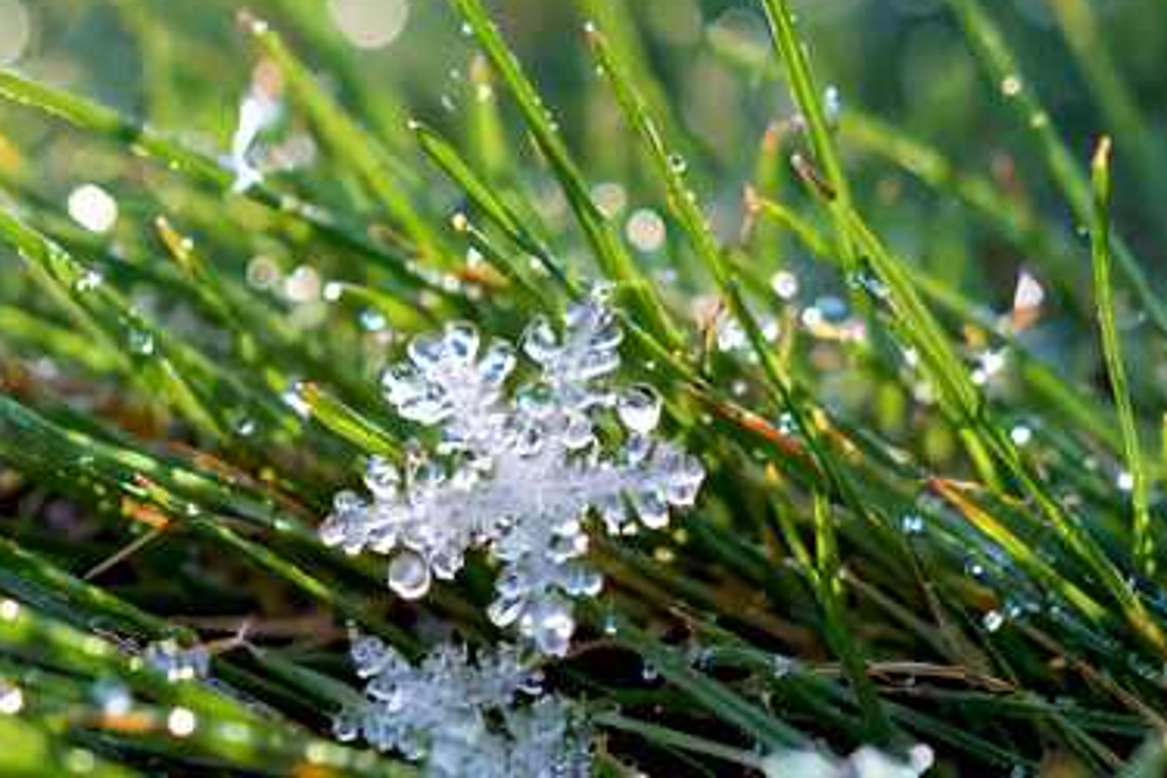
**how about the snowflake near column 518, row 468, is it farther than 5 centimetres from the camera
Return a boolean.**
true

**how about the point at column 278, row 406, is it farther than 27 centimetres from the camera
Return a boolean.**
false

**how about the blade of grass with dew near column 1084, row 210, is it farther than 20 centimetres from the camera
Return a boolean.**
false

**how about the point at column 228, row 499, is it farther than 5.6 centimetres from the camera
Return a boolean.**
true

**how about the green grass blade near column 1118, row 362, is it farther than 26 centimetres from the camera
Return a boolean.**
false

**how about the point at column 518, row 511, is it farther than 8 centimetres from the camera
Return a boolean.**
true

